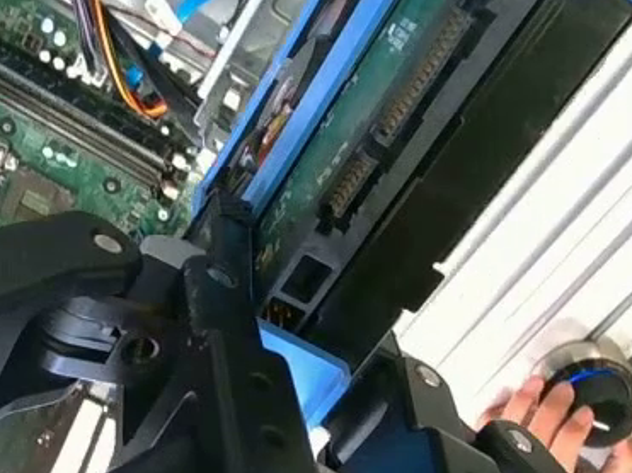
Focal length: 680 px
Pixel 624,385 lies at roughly 490 mm from the camera.
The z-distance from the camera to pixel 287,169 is 152 mm.
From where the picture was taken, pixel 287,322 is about 131 mm away.
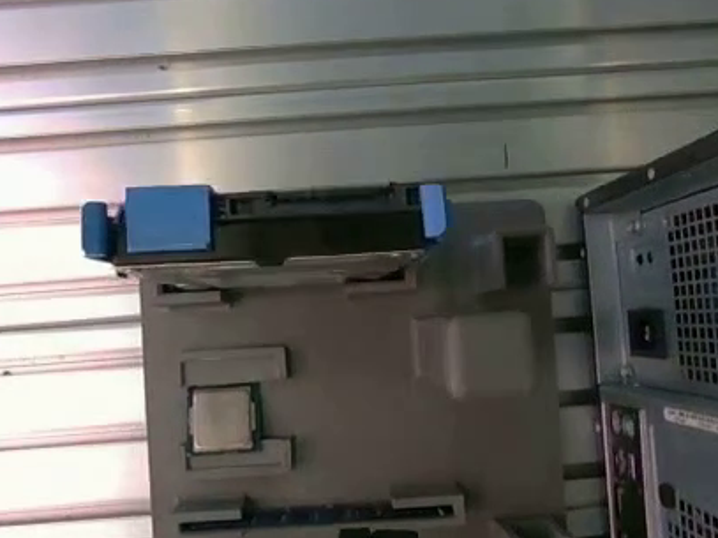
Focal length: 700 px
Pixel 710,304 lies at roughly 295 mm from the camera.
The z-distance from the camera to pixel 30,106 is 378 mm.
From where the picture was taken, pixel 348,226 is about 225 mm away.
